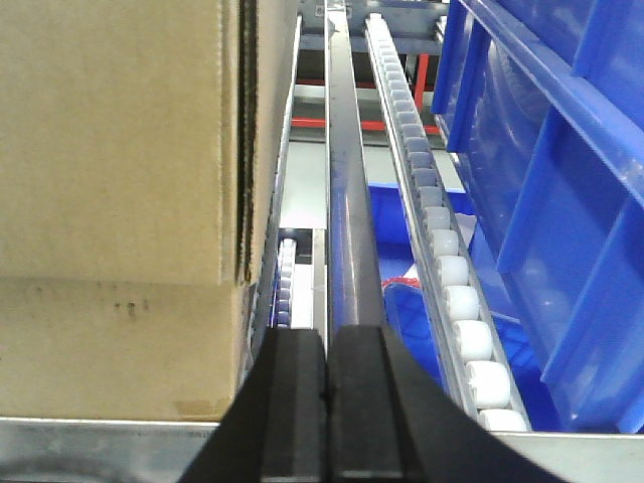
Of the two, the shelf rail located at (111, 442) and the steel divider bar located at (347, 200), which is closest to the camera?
The shelf rail
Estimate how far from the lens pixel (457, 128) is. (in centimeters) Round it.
Approx. 55 cm
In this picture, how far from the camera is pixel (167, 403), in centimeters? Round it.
Approx. 23 cm
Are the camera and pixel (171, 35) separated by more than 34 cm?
No
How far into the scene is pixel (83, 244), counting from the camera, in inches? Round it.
Approx. 7 in
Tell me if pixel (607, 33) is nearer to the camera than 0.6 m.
Yes
